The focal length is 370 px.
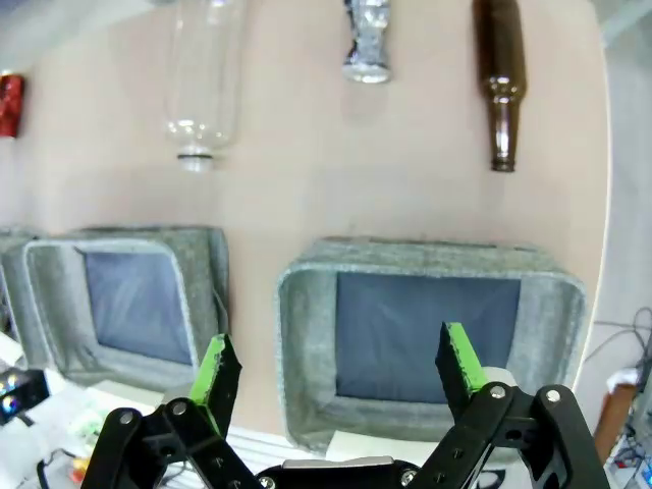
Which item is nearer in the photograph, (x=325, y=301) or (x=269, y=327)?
(x=325, y=301)

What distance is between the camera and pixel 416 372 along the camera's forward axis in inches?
16.32

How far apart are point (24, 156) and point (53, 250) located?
0.317 meters

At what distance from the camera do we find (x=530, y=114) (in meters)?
0.340

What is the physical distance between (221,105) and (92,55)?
1.090 feet

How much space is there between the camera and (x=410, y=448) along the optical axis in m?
0.366

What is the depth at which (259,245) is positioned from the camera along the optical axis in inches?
17.92

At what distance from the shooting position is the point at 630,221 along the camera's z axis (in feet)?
3.274

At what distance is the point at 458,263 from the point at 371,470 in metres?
0.259

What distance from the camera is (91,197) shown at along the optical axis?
21.16 inches

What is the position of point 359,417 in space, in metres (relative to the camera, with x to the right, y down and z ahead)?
(0.040, 0.198, 0.419)

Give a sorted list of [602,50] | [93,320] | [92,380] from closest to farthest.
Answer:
[602,50]
[92,380]
[93,320]

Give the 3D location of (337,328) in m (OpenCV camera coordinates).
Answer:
(0.014, 0.088, 0.426)

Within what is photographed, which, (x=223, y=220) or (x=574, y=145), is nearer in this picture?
(x=574, y=145)

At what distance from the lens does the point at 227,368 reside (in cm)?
12.7

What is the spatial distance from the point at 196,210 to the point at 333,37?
28.2 cm

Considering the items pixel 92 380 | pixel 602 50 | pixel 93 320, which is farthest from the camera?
pixel 93 320

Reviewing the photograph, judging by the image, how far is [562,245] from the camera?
13.78 inches

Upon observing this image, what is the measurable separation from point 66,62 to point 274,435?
0.768 metres

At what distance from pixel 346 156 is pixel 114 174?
1.225ft

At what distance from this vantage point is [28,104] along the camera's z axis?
579 mm

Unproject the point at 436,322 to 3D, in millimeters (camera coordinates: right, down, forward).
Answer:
(124, 78, 399)
